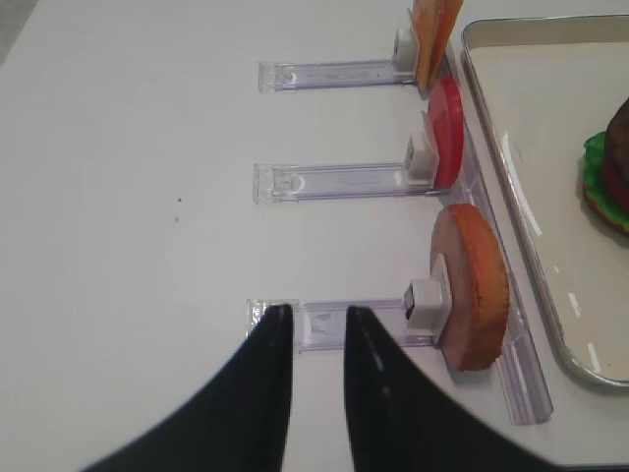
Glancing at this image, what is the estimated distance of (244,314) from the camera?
313 mm

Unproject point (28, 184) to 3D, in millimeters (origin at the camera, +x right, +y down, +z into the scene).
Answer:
(-227, -23, 384)

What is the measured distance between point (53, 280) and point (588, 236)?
36.3cm

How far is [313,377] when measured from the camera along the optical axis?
28.9 centimetres

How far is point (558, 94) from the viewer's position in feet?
1.278

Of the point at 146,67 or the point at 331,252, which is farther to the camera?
the point at 146,67

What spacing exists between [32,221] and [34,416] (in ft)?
0.471

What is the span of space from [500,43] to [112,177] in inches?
13.66

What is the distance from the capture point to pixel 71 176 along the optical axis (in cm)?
38.5

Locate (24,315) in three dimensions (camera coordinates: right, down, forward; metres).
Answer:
(-0.195, 0.068, 0.325)

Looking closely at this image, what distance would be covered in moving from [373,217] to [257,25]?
0.249 metres

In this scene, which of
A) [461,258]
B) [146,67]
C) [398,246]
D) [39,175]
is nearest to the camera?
[461,258]

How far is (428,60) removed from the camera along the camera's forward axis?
376mm

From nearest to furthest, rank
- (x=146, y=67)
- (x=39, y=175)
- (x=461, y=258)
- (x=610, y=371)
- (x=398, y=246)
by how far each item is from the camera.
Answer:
(x=461, y=258)
(x=610, y=371)
(x=398, y=246)
(x=39, y=175)
(x=146, y=67)

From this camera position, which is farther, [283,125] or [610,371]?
[283,125]

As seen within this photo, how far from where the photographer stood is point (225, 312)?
0.314 metres

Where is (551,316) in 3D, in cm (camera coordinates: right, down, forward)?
(13.9, 6.0, 28.5)

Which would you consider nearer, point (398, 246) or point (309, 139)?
point (398, 246)

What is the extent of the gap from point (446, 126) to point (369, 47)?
0.178 meters

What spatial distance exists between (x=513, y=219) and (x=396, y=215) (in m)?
0.078

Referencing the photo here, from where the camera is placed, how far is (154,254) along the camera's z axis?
342 mm

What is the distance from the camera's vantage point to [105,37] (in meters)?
0.474

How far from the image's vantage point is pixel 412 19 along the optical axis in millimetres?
390
